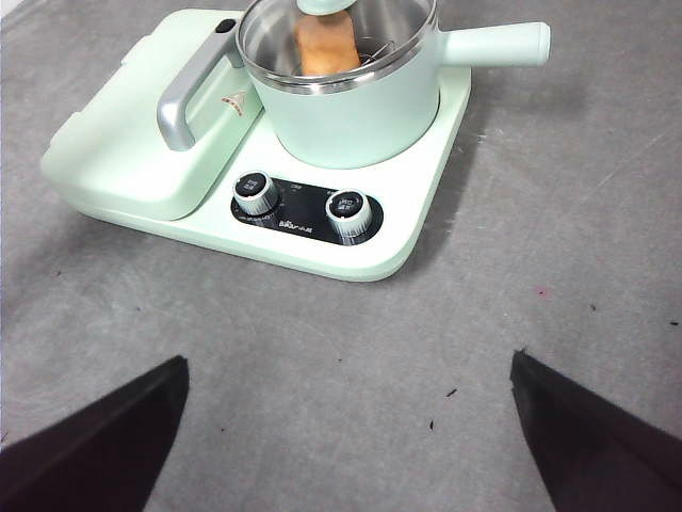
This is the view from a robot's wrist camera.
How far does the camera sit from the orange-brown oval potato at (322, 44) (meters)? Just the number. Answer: 0.370
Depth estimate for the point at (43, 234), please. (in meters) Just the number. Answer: 0.518
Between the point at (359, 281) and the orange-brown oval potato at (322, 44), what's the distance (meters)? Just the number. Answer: 0.185
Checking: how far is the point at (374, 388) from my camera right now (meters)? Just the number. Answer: 0.358
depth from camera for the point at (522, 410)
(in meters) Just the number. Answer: 0.114
